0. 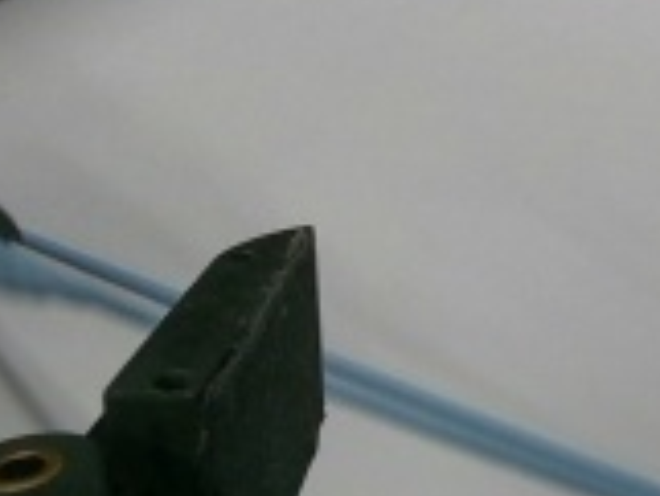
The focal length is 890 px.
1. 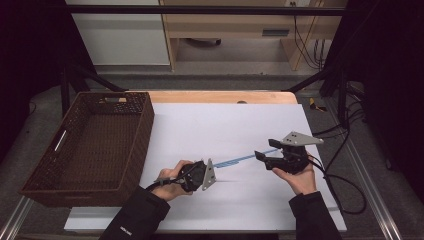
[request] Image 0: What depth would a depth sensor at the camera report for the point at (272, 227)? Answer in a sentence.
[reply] It's 30.8 cm away.
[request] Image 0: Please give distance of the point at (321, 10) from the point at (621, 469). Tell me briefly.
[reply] approx 24.6 cm
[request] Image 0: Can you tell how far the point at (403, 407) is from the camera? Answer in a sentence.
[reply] That's 25.0 cm.
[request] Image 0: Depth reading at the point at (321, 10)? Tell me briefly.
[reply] Somewhere near 39.3 cm.
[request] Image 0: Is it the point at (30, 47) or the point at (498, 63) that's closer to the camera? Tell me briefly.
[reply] Closer: the point at (498, 63)
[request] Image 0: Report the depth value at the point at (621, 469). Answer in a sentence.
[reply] Its depth is about 22.4 cm.
